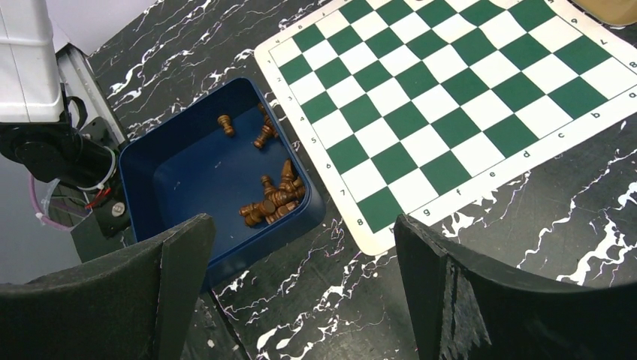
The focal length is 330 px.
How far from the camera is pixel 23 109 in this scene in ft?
1.016

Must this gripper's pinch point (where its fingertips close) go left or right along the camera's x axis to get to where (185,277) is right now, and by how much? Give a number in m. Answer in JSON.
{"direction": "left", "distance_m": 0.041}

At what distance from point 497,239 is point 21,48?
17.75 inches

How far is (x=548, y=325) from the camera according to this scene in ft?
0.177

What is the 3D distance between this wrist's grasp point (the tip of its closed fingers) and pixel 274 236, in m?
0.171

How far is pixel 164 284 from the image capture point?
10.2cm

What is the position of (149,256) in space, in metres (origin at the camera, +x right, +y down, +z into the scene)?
(-0.049, 0.021, 0.094)

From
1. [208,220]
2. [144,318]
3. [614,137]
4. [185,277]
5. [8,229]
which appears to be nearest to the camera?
[144,318]

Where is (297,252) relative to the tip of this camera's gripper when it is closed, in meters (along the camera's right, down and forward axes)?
(-0.014, 0.054, 0.190)

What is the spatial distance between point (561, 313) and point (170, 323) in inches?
4.21

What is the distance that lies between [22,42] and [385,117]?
34.4 centimetres

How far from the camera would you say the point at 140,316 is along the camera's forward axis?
0.088m

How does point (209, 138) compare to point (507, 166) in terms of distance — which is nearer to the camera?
point (507, 166)

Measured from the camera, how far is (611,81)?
315 millimetres

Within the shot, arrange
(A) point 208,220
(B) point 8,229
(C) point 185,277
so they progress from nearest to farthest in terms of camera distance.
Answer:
(C) point 185,277 → (A) point 208,220 → (B) point 8,229

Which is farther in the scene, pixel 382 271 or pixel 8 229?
pixel 8 229

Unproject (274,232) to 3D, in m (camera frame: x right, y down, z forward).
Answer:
(-0.041, 0.046, 0.304)

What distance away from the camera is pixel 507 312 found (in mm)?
62

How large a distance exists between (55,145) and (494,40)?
1.624 ft

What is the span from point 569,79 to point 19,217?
28.44 inches

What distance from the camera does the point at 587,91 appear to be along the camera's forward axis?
31.8 centimetres

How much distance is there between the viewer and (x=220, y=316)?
0.339m

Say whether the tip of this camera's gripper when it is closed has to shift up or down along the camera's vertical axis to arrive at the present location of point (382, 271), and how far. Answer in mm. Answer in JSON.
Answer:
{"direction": "down", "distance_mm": 66}

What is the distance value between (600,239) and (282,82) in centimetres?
37.1

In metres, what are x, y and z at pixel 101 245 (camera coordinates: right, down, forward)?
(-0.277, 0.079, 0.411)

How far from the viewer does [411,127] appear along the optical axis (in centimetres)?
35.4
